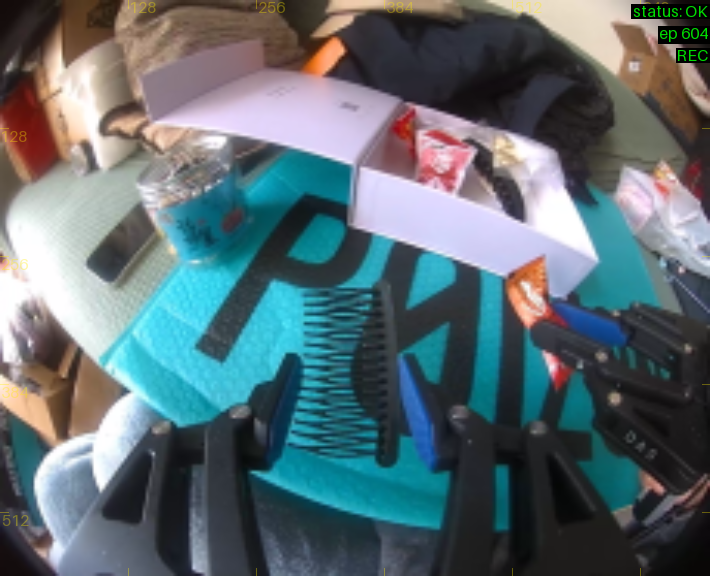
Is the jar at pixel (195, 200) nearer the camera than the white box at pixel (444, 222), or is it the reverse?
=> The jar
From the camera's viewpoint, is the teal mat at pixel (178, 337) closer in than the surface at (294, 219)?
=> Yes
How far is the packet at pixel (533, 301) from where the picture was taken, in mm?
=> Roughly 132 mm
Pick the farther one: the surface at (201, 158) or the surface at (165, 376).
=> The surface at (201, 158)
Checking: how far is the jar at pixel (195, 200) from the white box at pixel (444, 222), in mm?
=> Roughly 179 mm
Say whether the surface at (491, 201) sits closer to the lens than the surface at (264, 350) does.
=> No
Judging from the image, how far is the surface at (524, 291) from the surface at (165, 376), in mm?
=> Roughly 224 mm
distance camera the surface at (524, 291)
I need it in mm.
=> Roughly 136 mm
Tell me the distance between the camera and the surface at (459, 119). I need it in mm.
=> Roughly 305 mm
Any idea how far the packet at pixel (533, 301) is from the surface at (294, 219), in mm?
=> Roughly 194 mm
